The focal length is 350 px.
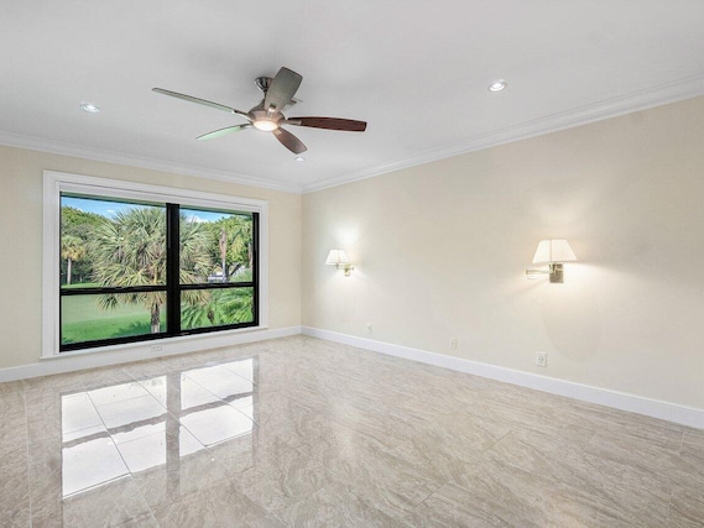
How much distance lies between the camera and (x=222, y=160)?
472cm

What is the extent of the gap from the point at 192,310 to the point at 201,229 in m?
1.26

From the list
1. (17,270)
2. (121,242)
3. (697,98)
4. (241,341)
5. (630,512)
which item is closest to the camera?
(630,512)

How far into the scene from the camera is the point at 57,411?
2997 millimetres

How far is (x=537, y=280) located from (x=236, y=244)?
4393 millimetres

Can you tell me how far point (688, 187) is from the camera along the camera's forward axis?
285cm

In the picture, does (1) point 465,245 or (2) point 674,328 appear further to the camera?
(1) point 465,245

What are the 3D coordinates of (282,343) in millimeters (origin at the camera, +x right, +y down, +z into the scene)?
(-1138, 1287, 5634)

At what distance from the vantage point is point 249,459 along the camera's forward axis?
2.30 m

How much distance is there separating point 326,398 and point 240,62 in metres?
2.93

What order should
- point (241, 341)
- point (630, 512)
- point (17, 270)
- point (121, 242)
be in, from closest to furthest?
point (630, 512) → point (17, 270) → point (121, 242) → point (241, 341)

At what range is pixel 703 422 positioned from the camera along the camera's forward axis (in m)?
2.78

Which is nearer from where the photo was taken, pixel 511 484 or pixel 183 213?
pixel 511 484

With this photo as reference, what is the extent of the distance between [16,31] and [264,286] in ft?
13.8

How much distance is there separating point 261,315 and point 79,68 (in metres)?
4.09

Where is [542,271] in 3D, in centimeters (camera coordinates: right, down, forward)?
(189, 7, 352)

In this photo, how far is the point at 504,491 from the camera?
6.62 ft

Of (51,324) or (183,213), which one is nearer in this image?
(51,324)

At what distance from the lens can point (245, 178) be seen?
5581mm

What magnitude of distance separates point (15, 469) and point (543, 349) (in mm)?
4326

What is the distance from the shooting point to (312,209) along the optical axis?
6169 millimetres

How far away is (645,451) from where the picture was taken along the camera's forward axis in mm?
2443

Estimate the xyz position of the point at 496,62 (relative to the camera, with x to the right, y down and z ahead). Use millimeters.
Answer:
(1021, -1430, 2499)
